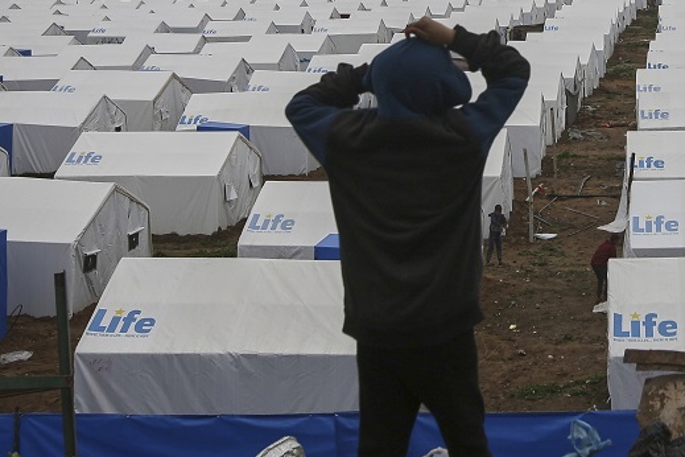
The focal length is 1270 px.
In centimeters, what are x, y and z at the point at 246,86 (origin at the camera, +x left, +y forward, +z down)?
(275, 3670, -407)

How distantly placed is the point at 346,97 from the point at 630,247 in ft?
44.3

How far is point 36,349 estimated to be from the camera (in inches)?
695

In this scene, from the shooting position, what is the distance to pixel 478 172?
4169 mm

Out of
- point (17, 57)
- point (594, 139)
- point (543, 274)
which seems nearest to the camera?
point (543, 274)

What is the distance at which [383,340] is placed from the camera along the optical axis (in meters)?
4.19

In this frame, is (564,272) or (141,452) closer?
(141,452)

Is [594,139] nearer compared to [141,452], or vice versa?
[141,452]

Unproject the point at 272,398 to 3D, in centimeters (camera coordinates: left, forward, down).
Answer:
(71, 1336, 174)

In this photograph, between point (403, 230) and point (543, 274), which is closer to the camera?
point (403, 230)

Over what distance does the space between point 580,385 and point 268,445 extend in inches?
242

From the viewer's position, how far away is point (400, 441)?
4429 mm

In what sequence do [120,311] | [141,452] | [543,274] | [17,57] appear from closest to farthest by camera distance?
1. [141,452]
2. [120,311]
3. [543,274]
4. [17,57]

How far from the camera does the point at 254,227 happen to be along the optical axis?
61.3ft

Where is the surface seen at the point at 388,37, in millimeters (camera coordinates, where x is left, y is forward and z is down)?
(-1792, 49277, -7421)

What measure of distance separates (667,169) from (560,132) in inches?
452

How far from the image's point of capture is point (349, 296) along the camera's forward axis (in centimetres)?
423

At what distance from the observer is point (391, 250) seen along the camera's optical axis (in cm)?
414

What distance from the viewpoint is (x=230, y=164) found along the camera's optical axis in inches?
953

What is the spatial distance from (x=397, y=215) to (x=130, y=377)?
32.0 feet

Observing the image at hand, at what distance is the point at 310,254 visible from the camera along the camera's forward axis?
18.0 metres

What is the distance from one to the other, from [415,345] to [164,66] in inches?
1316

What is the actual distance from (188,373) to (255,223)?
5.58 metres
